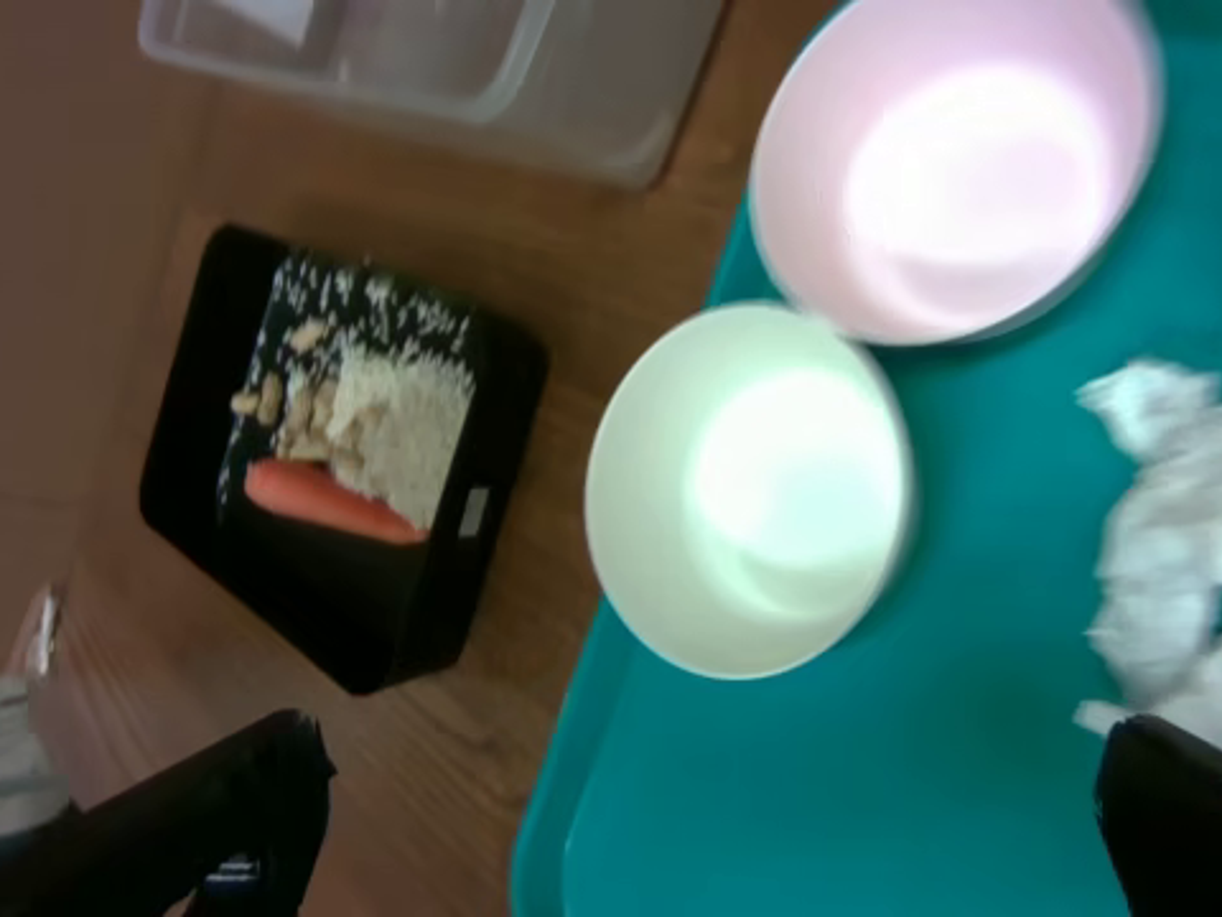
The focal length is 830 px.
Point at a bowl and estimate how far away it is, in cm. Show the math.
Pixel: (752, 459)
Edge pixels: (599, 430), (893, 556)
Size in pixels = sqrt((893 - 599)^2 + (556 - 430)^2) = 320 px
Real size: about 11.1 cm
Distance from the camera = focal length * real size / size in pixels = 830 * 11.1 / 320 = 28.8 cm
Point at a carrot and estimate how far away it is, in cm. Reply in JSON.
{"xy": [294, 487], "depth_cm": 43.7}
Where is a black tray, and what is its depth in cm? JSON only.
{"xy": [367, 599], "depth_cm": 42.9}
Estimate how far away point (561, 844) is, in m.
0.342
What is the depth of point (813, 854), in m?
0.284
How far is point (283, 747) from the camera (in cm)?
8.6
